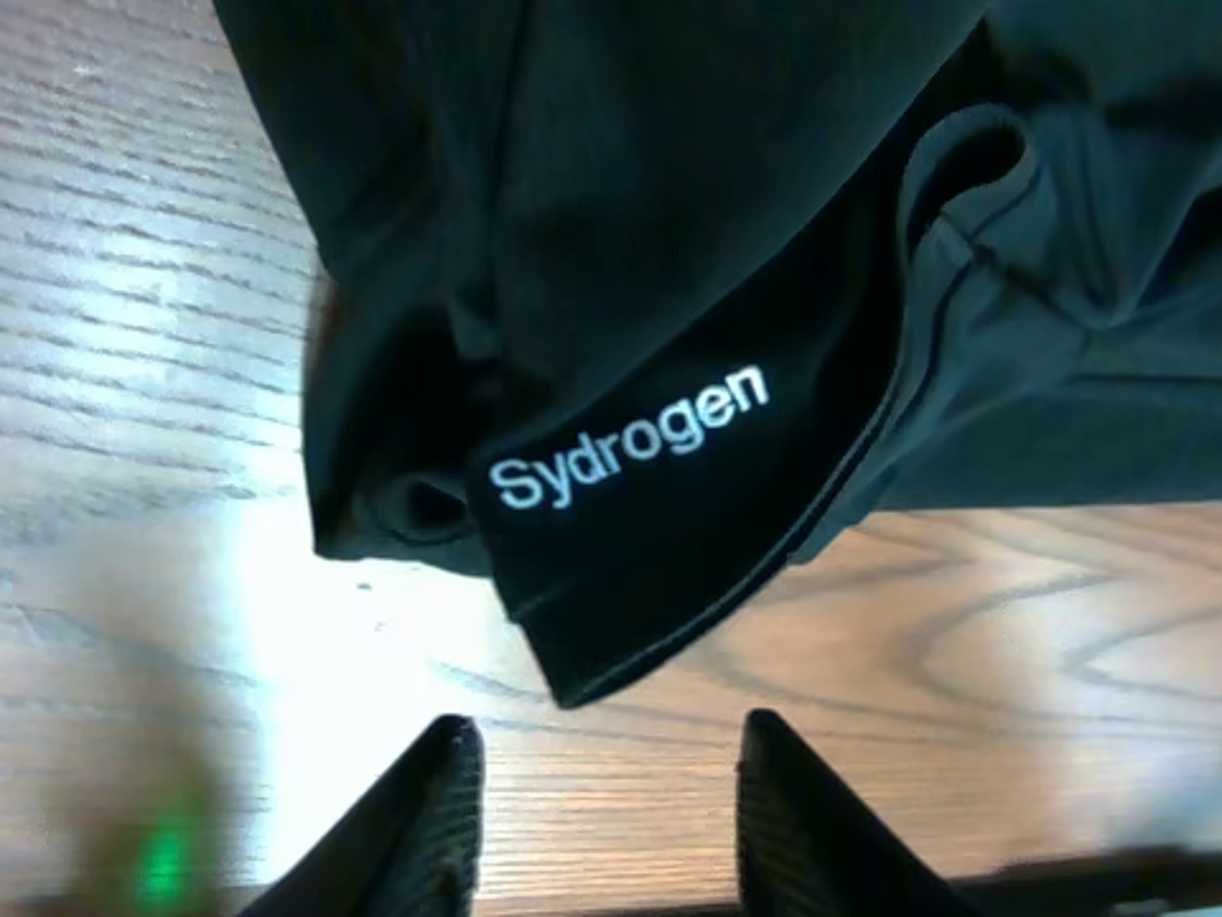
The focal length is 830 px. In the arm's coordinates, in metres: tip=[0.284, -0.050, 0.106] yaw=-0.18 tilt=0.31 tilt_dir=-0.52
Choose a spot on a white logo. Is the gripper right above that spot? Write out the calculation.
White logo: pixel (528, 482)
Spot straight below the gripper: (494, 508)
Gap right in the picture ≈ 0.007 m
Gap up in the picture ≈ 0.003 m
Picture right, in the arm's axes = (cos(yaw), sin(yaw)) = (cos(-0.18), sin(-0.18)) = (0.984, -0.179)
Picture up, in the arm's axes = (-sin(yaw), cos(yaw)) = (0.179, 0.984)
Move = gap right × picture right + gap up × picture up = 0.007 × (0.984, -0.179) + 0.003 × (0.179, 0.984) = (0.007, 0.002) m
Goal = tip + move = (0.284, -0.050) + (0.007, 0.002) = (0.291, -0.048) m
Length of the move = √(0.007² + 0.002²) = 0.007 m
Lined up (within 0.02 m)? 0.007 < 0.02, so yes
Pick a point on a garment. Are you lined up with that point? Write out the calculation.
Garment: pixel (795, 266)
Spot straight below the gripper: (494, 508)
Gap right in the picture ≈ 0.061 m
Gap up in the picture ≈ 0.030 m
Picture right, in the arm's axes = (cos(yaw), sin(yaw)) = (cos(-0.18), sin(-0.18)) = (0.984, -0.179)
Picture up, in the arm's axes = (-sin(yaw), cos(yaw)) = (0.179, 0.984)
Move = gap right × picture right + gap up × picture up = 0.061 × (0.984, -0.179) + 0.030 × (0.179, 0.984) = (0.065, 0.019) m
Goal = tip + move = (0.284, -0.050) + (0.065, 0.019) = (0.349, -0.031) m
Length of the move = √(0.065² + 0.019²) = 0.068 m
Lined up (within 0.02 m)? 0.068 ≥ 0.02, so no
